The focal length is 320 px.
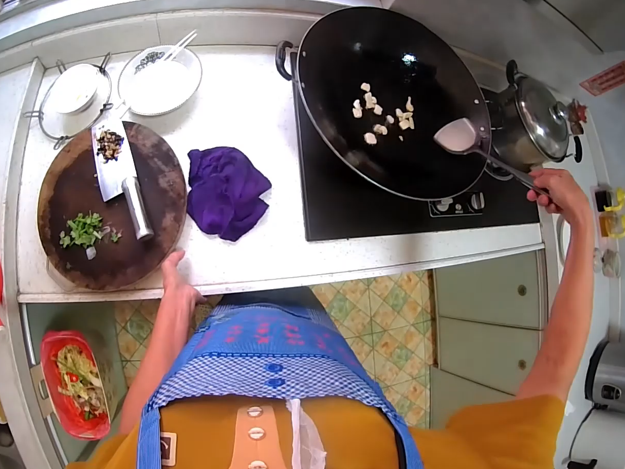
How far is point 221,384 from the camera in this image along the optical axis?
0.24 m

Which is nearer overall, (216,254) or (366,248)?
(216,254)

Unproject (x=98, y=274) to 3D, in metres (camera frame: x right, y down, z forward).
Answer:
(-0.387, 0.071, 0.474)

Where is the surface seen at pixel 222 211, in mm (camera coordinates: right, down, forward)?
(-162, -41, 551)

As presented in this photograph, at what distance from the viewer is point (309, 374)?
10.44 inches

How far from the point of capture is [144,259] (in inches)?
19.88

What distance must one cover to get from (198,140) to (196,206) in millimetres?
140

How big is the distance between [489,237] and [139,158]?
85.2 cm

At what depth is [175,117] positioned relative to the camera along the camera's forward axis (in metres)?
0.58

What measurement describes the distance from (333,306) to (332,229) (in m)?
0.85

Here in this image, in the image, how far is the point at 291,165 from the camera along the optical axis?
63.9cm

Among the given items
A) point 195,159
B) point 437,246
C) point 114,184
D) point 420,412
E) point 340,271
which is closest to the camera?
point 114,184

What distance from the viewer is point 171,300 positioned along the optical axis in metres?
0.44

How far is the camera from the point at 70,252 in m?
0.46

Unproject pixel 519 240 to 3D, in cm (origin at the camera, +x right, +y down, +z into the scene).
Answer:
(61.9, 1.7, 79.9)

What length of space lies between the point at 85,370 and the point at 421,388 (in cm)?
153.7

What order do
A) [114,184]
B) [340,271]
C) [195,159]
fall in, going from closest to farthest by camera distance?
[114,184] < [195,159] < [340,271]

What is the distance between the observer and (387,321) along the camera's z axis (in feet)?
4.79

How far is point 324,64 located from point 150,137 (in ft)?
1.25

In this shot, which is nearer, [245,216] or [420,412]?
[245,216]

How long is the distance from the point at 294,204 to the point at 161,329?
13.78 inches

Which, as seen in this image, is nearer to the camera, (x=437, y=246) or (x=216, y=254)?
(x=216, y=254)

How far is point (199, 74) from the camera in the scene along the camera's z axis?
56.4 centimetres
